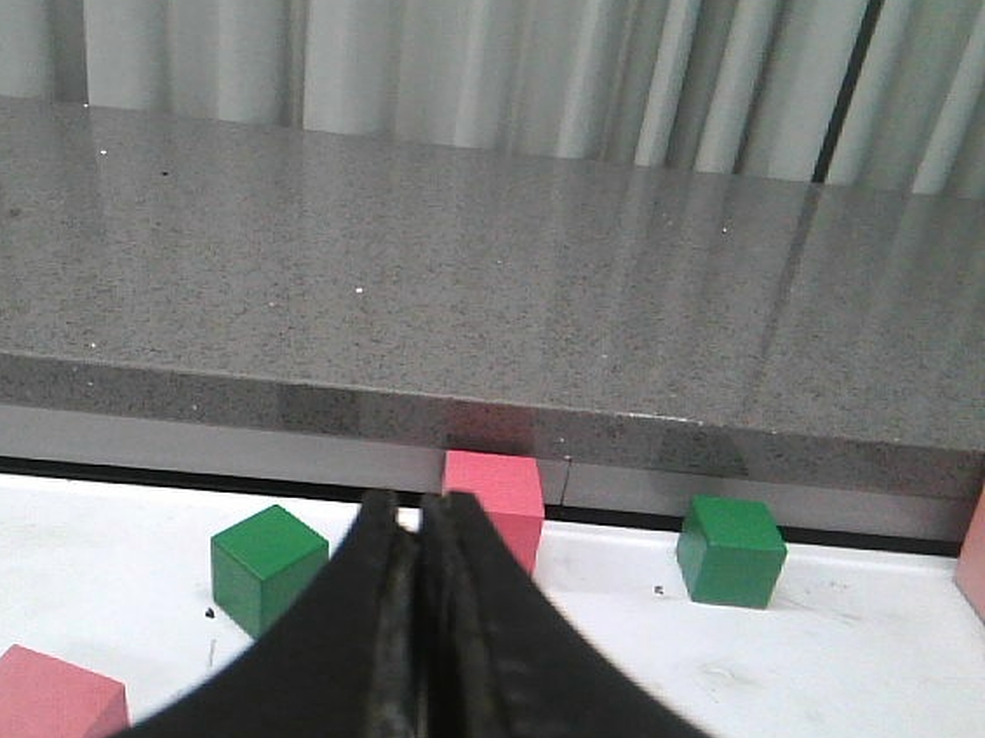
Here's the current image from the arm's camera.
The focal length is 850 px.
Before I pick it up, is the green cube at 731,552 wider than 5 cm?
Yes
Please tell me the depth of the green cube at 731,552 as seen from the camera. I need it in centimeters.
Its depth is about 52.0 cm.
